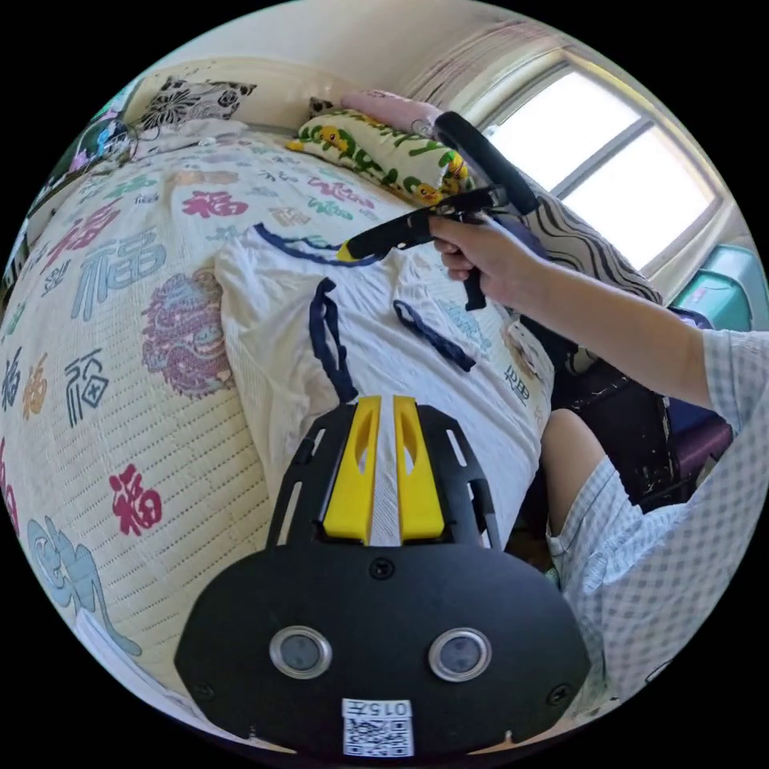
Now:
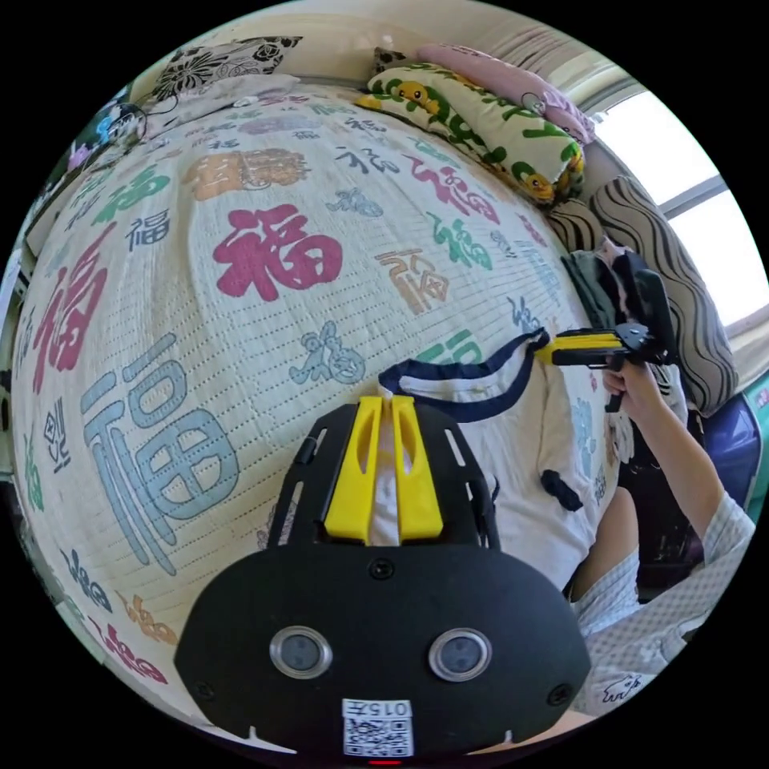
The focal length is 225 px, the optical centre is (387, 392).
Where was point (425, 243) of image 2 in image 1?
[301, 207]
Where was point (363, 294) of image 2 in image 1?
[254, 220]
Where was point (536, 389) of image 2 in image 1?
[386, 273]
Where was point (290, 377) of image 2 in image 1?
[205, 239]
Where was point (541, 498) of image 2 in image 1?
[409, 339]
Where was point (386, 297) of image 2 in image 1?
[267, 221]
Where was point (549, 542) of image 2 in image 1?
[444, 394]
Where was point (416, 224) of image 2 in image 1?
[298, 201]
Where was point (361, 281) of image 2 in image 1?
[255, 216]
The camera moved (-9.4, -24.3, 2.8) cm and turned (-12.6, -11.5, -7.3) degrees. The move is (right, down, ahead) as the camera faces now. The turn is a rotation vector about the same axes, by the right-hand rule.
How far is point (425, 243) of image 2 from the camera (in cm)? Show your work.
Same point in image 1: (301, 207)
Lens distortion: too large to triangulate
Depth by eye ≈ 21.7 cm
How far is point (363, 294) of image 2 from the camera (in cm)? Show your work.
Same point in image 1: (254, 220)
Lens distortion: too large to triangulate
Depth by eye ≈ 17.8 cm
